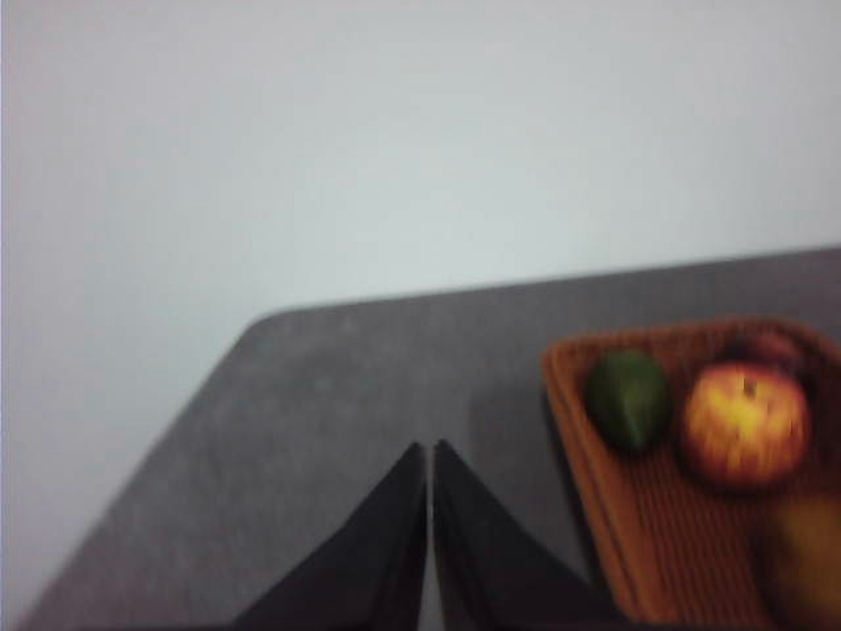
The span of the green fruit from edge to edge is 0.054 m.
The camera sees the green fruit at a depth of 0.387 m.
